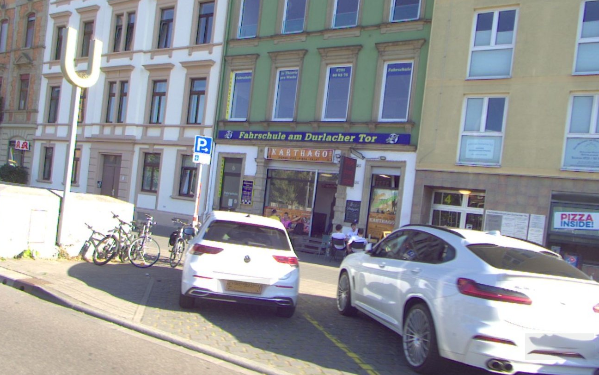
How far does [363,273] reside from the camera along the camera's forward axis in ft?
22.7

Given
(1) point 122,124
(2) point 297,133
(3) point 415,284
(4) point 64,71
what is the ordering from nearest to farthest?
1. (3) point 415,284
2. (4) point 64,71
3. (2) point 297,133
4. (1) point 122,124

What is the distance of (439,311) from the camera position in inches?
182

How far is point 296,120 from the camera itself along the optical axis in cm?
1859

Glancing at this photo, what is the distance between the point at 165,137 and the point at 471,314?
1990 cm

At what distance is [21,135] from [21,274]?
982 inches

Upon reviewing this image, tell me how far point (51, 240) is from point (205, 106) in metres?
12.8

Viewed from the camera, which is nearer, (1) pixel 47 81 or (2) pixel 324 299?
(2) pixel 324 299

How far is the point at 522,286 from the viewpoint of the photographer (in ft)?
13.8

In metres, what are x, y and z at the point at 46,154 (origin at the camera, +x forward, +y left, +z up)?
(27.37, 15.19, 1.87)

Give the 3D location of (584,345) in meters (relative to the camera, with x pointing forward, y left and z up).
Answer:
(4.32, -2.74, -1.45)

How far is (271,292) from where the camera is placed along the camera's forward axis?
624cm

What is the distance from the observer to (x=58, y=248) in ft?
30.2

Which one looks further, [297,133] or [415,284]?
[297,133]

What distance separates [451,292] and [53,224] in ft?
26.2

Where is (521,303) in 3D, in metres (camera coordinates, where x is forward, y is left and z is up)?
(4.22, -2.07, -1.04)

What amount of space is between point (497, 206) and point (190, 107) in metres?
14.4

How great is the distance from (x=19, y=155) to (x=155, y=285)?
1043 inches

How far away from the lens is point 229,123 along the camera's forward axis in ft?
65.9

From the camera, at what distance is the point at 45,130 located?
27.3 metres

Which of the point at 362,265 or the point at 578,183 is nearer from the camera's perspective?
the point at 362,265

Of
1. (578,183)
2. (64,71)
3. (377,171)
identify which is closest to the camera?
(64,71)

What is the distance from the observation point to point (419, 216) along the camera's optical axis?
15.5 metres
